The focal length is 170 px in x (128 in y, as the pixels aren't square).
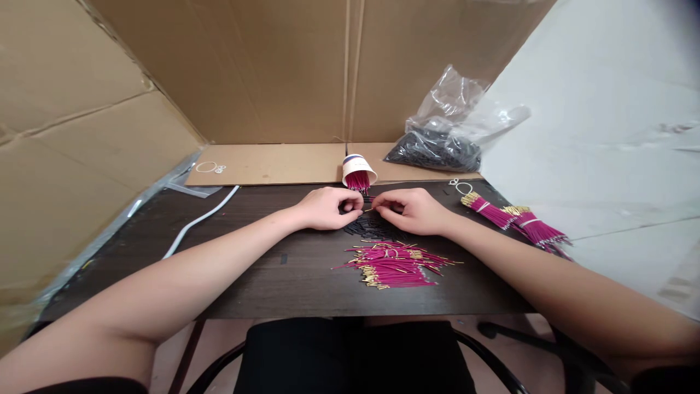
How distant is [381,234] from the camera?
0.314 m

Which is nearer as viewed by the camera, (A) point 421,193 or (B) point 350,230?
(A) point 421,193

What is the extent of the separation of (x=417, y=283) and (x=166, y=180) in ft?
1.920

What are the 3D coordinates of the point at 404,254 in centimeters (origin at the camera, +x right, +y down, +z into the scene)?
(9.8, 11.8, 27.8)

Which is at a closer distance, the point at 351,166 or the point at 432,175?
the point at 351,166

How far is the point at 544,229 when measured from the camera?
301 millimetres

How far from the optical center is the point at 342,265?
277 mm

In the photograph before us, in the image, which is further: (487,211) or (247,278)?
(487,211)

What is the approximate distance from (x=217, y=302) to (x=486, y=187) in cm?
60.0

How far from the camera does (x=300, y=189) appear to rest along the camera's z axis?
1.295ft

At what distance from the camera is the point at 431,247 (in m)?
0.301

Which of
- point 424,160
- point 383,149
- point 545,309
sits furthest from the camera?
point 383,149

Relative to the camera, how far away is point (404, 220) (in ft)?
0.921

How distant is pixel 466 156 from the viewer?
1.252ft

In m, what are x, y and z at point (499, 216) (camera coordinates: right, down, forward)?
(0.301, 0.047, 0.334)

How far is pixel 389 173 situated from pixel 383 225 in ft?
0.634

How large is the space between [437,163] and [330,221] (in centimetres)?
30.9

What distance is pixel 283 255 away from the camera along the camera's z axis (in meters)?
0.289

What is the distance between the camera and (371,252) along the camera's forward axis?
0.278m

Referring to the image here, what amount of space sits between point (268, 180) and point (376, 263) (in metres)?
0.318

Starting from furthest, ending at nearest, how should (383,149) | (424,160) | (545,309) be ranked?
(383,149) → (424,160) → (545,309)

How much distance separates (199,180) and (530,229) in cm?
68.3

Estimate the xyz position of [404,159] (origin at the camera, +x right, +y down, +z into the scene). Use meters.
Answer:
(0.150, -0.128, 0.430)
